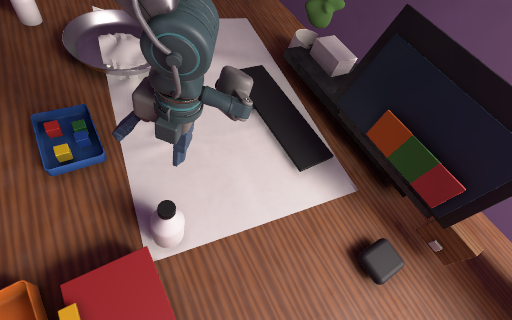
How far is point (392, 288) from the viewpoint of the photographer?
65.3 centimetres

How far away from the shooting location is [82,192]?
603mm

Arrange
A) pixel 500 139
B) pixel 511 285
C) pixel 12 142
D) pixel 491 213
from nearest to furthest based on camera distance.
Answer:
pixel 500 139 < pixel 12 142 < pixel 511 285 < pixel 491 213

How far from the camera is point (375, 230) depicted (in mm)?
731

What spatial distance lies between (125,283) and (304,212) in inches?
17.00

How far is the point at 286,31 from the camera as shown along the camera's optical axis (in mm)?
1176

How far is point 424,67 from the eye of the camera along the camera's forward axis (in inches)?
22.69

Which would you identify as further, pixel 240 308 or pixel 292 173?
pixel 292 173

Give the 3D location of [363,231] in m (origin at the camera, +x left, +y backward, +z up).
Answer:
(-0.284, -0.720, -0.189)

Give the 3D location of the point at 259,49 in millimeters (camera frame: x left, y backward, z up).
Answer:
(-14, -1056, 428)

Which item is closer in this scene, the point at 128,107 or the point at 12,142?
the point at 12,142

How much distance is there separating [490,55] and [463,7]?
0.219 metres

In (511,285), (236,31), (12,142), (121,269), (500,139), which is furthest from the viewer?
(236,31)

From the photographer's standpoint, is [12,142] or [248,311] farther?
[12,142]

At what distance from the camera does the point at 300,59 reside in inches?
37.34

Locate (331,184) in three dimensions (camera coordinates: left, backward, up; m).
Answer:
(-0.216, -0.780, -0.070)

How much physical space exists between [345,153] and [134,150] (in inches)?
24.16

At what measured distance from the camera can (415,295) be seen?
2.155 ft

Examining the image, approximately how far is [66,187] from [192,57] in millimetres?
505

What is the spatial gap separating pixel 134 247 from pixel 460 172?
691 mm

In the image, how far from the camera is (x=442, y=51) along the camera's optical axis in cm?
55.1

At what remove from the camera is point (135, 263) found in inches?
19.07

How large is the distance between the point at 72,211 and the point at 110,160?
14.1cm
